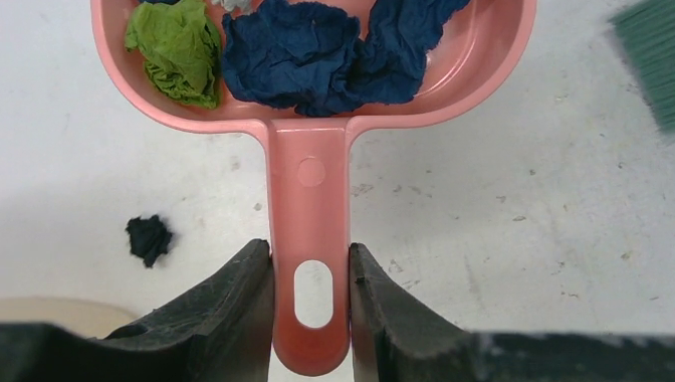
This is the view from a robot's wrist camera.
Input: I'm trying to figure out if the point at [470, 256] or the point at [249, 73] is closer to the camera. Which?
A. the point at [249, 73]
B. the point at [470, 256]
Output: A
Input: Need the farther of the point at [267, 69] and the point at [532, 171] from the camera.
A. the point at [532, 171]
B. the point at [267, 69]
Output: A
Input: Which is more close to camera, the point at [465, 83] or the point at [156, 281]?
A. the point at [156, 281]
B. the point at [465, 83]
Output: B
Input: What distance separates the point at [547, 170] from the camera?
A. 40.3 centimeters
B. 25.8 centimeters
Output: A
